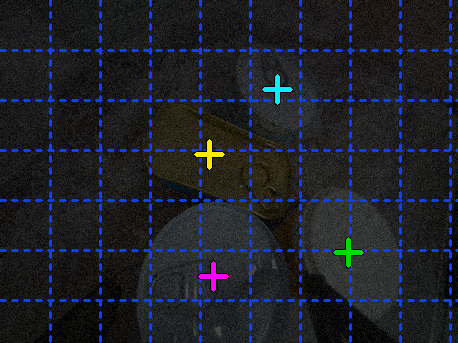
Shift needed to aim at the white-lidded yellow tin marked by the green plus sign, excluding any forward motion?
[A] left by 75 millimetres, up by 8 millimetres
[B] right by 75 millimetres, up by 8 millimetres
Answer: B
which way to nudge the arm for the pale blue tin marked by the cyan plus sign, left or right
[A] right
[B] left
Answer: A
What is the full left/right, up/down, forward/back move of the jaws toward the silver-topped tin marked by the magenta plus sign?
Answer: Right by 2 millimetres, up by 5 millimetres, forward by 2 millimetres.
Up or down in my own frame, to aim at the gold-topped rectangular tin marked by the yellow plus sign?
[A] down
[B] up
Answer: B
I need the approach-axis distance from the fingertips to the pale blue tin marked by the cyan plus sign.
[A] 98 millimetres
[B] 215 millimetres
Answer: A
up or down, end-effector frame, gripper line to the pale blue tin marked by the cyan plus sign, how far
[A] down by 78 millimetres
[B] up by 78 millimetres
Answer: B
